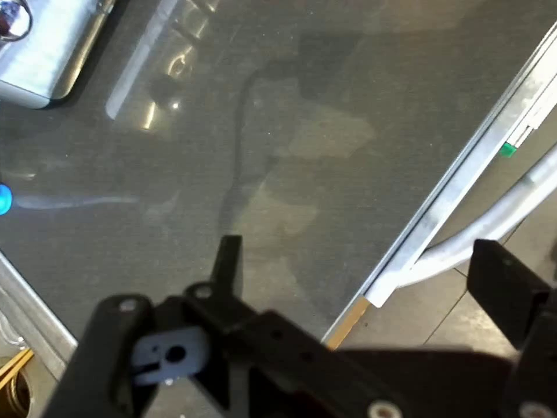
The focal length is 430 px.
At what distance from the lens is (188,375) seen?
0.387 ft

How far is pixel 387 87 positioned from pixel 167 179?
0.191 metres

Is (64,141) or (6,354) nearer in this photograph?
(64,141)

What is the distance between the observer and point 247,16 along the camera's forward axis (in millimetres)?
340

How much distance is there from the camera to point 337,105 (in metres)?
0.305

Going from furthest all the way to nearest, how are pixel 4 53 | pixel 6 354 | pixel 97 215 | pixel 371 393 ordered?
pixel 6 354, pixel 97 215, pixel 4 53, pixel 371 393

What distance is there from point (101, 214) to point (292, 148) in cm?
19.1

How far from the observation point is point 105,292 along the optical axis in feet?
1.247

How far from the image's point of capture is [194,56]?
357mm

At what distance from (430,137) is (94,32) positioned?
0.292 m

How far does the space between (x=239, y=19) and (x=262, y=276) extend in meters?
0.205

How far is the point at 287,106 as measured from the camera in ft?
1.053

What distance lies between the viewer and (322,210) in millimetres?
305

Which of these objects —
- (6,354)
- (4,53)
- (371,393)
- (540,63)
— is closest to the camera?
(371,393)

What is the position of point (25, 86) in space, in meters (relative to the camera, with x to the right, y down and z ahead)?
(-0.206, -0.100, 0.347)

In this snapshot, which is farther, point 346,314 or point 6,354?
point 6,354

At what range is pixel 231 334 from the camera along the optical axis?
9.3 centimetres

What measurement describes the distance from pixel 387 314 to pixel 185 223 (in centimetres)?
92.8

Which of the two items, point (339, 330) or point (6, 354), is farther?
point (6, 354)

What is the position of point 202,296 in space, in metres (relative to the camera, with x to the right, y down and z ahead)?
(-0.020, 0.023, 0.113)

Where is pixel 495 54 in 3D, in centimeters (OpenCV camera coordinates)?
(13.6, -9.7, 26.7)

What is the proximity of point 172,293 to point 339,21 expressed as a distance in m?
0.249

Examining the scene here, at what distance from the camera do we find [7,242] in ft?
1.427
